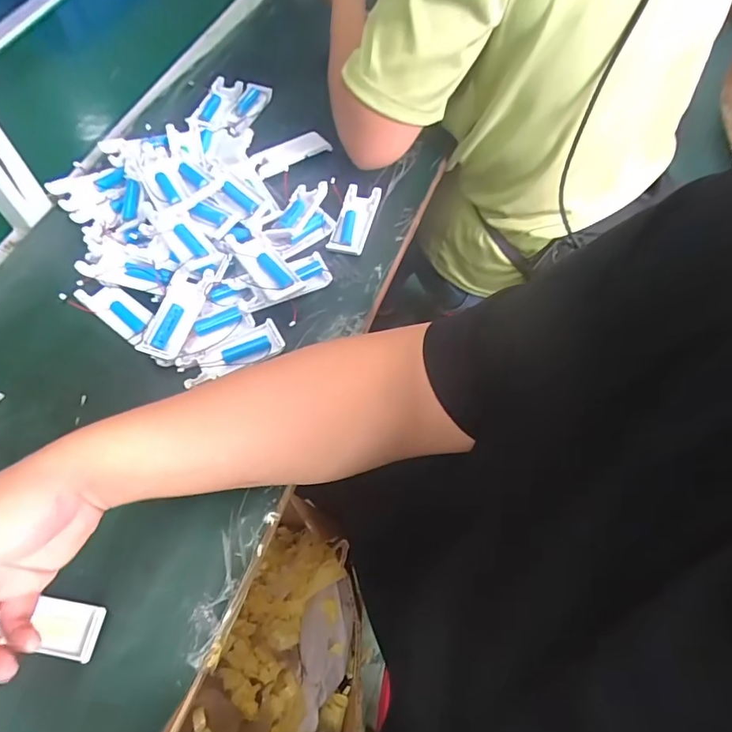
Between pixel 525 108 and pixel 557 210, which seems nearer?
pixel 525 108

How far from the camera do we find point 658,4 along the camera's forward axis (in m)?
0.491

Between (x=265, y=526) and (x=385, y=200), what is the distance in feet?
1.293

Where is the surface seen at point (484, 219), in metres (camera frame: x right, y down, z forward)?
(0.156, -0.192, 0.665)

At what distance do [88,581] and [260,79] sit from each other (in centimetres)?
67.4

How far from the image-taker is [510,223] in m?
0.648

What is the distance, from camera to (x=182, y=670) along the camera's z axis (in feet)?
1.023

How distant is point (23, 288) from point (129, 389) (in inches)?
6.63

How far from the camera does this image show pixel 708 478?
0.736 ft

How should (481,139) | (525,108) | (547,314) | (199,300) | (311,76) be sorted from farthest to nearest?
(311,76) > (481,139) > (525,108) > (199,300) > (547,314)

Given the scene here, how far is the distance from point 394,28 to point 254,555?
48.9cm

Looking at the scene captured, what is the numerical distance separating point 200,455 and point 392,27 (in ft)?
1.385

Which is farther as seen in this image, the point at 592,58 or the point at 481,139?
the point at 481,139

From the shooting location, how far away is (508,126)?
552mm

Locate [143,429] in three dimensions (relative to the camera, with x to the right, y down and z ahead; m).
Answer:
(-0.160, 0.046, 0.311)

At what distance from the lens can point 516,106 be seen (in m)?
0.531

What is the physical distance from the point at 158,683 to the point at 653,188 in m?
0.791

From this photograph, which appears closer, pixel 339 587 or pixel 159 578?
pixel 159 578

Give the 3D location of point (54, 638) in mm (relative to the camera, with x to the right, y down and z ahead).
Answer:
(-245, 214, 315)

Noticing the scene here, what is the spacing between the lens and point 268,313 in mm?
474

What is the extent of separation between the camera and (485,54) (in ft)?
1.601

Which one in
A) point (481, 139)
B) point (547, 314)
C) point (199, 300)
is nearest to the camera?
point (547, 314)

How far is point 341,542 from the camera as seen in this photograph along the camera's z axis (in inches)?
21.46
